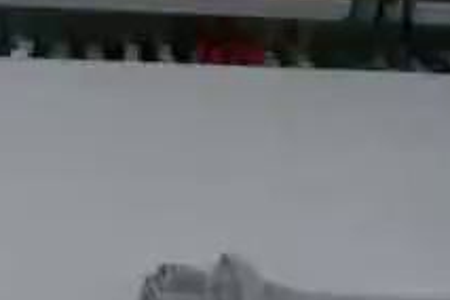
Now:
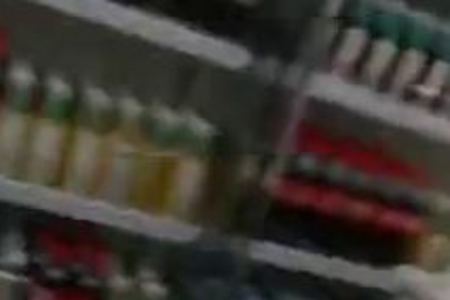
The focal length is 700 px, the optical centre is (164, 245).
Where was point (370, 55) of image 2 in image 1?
out of view
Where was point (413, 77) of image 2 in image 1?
out of view
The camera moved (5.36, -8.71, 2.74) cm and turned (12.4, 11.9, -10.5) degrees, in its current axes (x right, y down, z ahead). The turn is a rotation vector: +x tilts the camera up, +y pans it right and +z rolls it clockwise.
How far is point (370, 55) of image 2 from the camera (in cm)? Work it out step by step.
Same point in image 1: out of view, so can't triangulate
Depth by eye ≈ 148.2 cm
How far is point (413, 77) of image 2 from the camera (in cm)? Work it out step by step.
Same point in image 1: out of view, so can't triangulate
Depth by eye ≈ 152.8 cm
